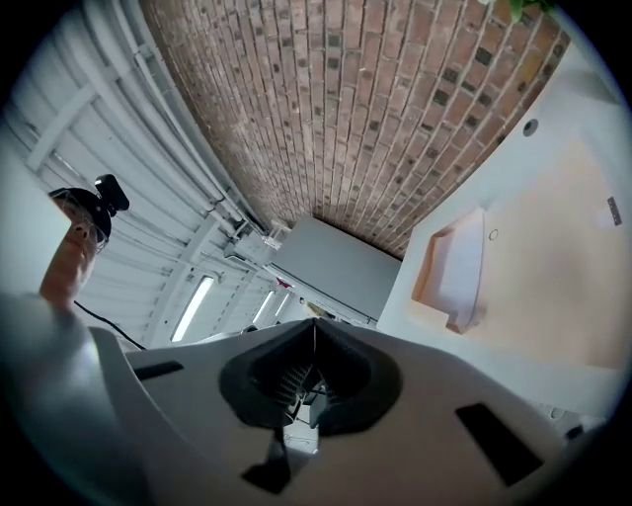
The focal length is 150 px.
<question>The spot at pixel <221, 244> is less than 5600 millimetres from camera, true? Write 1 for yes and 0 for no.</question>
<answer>1</answer>
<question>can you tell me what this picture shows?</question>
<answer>it's a fisheye view past a dark gripper in a room with a brick wall and a white ceiling, with a person wearing a dark cap on the left and an open tan box-like shape on the right.</answer>
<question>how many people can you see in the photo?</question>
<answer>just one person</answer>
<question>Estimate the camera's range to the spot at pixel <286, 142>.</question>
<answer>Looks like 716 millimetres.</answer>
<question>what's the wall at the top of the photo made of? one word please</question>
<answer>brick</answer>
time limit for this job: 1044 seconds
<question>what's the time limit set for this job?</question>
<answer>the time limit is 1044 seconds.</answer>
